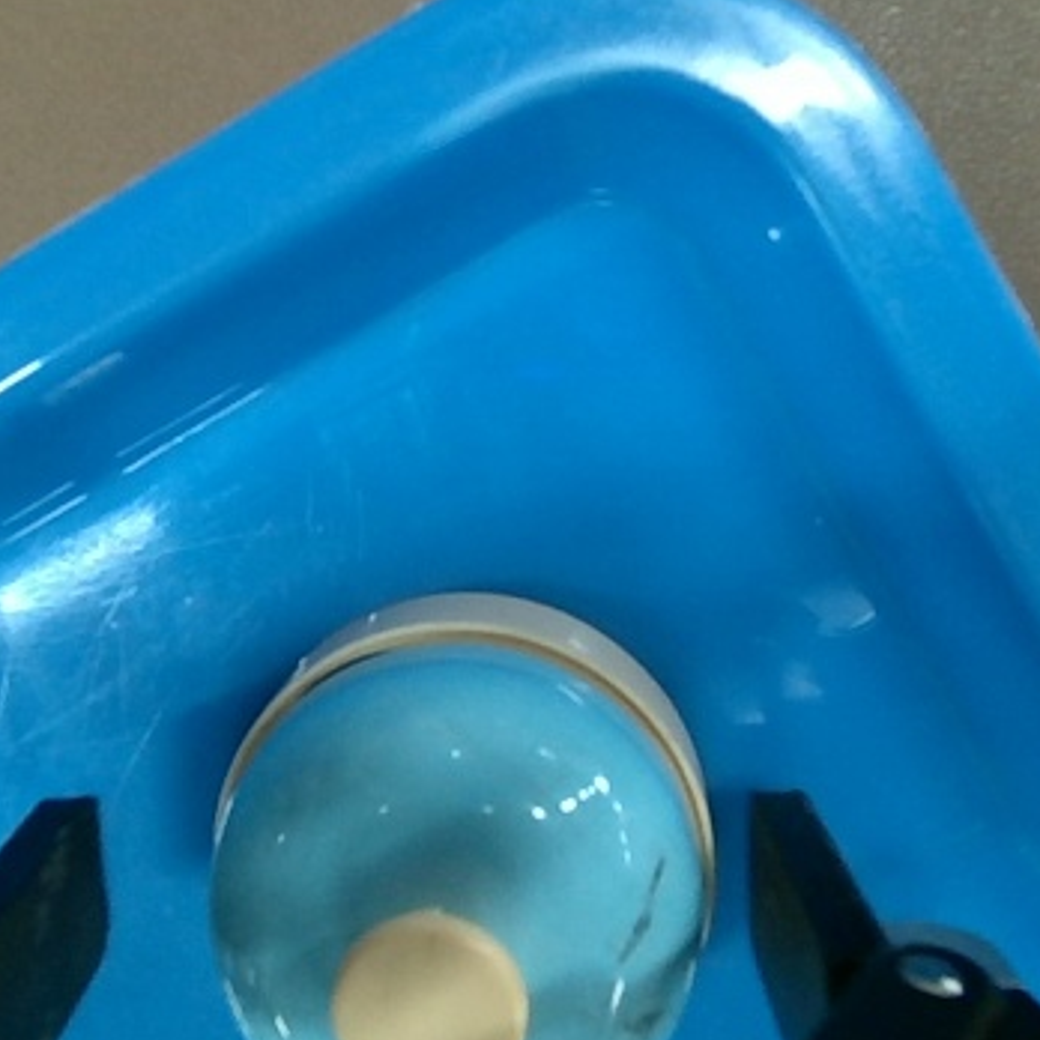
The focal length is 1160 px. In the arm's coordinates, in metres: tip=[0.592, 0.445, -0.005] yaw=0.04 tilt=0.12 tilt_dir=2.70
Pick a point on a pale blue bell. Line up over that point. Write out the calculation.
Pale blue bell: at (464, 844)
Where the gripper would land: (423, 820)
Offset right in the image ≈ 0.012 m
Offset up in the image ≈ 0.016 m (as if seen from straight overhead; perspective puts the point's pixel below the landing spot)
Image right, in the arm's axes = (cos(yaw), sin(yaw)) = (cos(0.04), sin(0.04)) = (0.999, 0.040)
Image up, in the arm's axes = (-sin(yaw), cos(yaw)) = (-0.040, 0.999)
Move = offset right × image right + offset up × image up = 0.012 × (0.999, 0.040) + 0.016 × (-0.040, 0.999) = (0.011, 0.016) m
New position = tip + move = (0.592, 0.445) + (0.011, 0.016) = (0.603, 0.461) m
Length of the move = √(0.011² + 0.016²) = 0.019 m
Lined up to begin with (within 0.02 m)? 0.019 < 0.02, so yes
